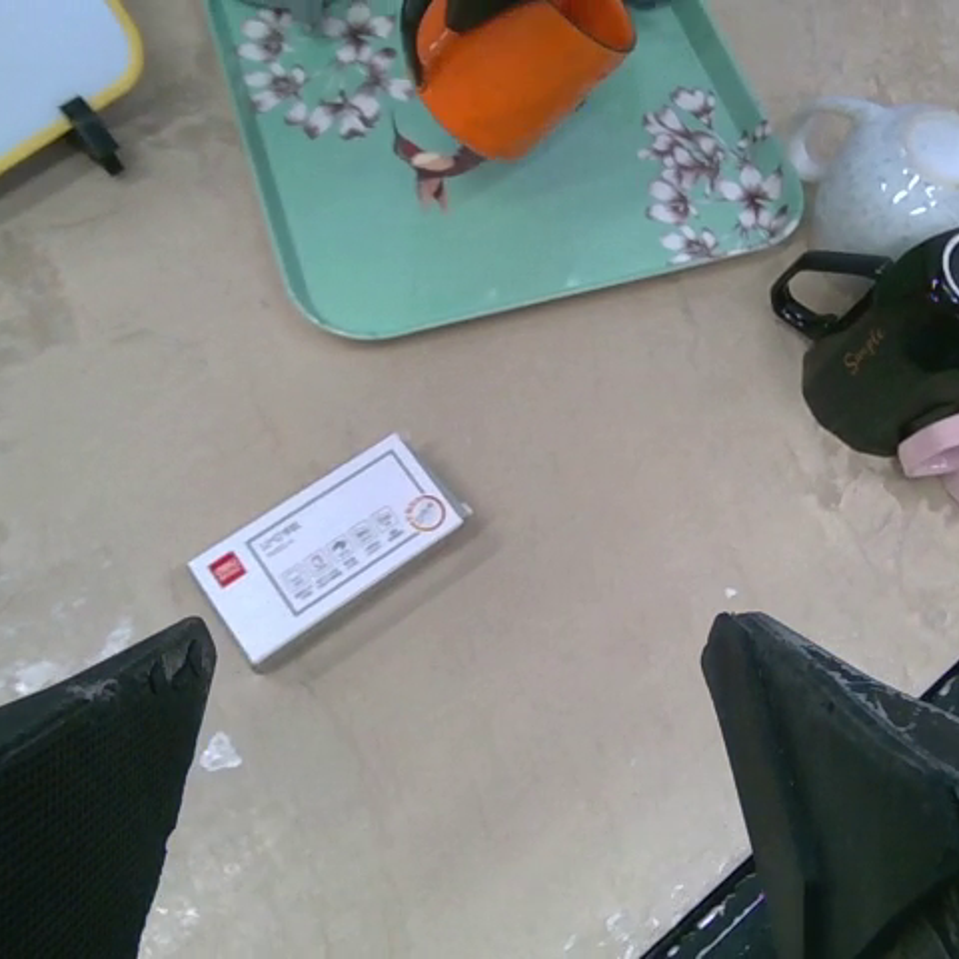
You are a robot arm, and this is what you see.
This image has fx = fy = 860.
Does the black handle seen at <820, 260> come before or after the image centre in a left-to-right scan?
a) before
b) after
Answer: b
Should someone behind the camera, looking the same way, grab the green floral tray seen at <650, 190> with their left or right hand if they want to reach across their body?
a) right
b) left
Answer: b
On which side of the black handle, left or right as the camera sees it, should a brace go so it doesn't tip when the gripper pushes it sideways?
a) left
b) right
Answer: b
